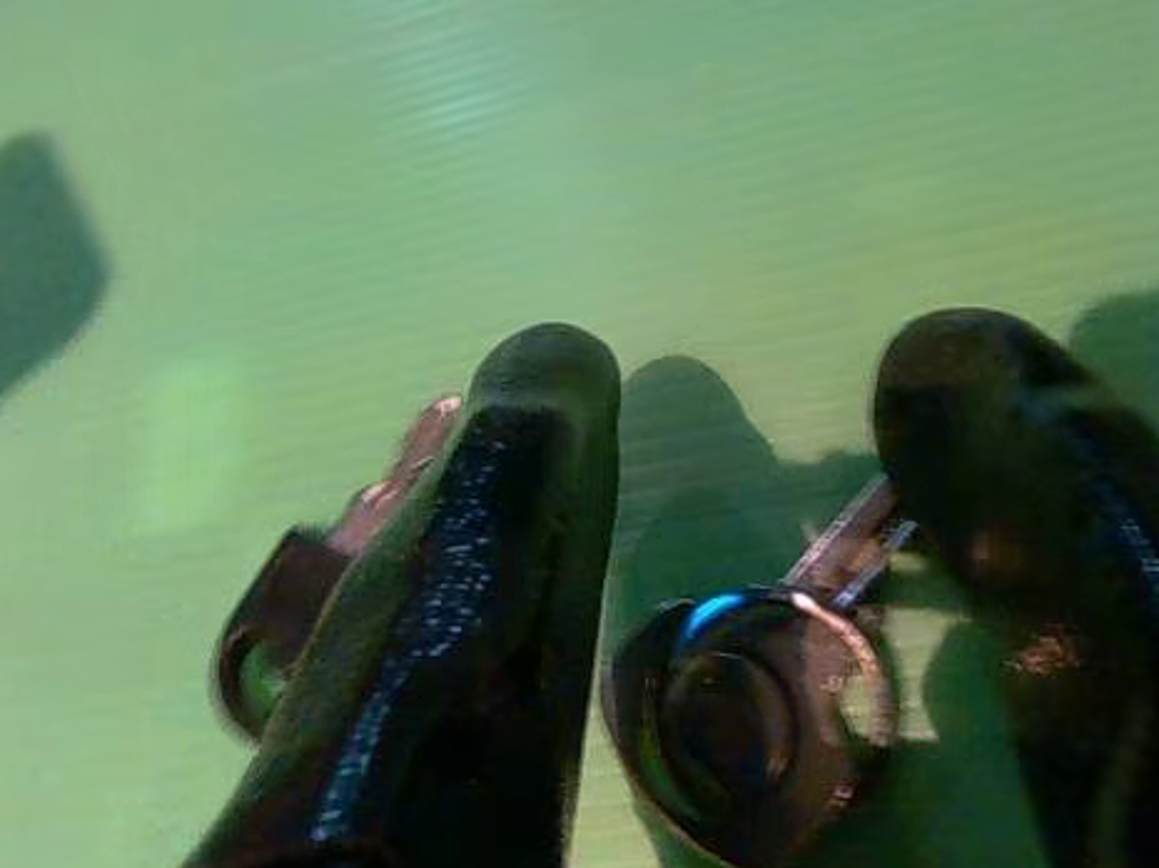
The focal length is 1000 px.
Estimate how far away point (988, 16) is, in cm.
11.7
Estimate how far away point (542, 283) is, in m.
0.120
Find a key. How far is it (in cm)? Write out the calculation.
Pixel: (746, 704)
Endpoints: (736, 593), (857, 793)
Size in pixels = √((857 - 736)² + (793 - 593)²) = 234 px
Physical size ≈ 1.9 cm
Depth = focal length × physical size / size in pixels = 1000 × 1.9 / 234 = 8.1 cm
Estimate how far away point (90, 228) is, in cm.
14.4
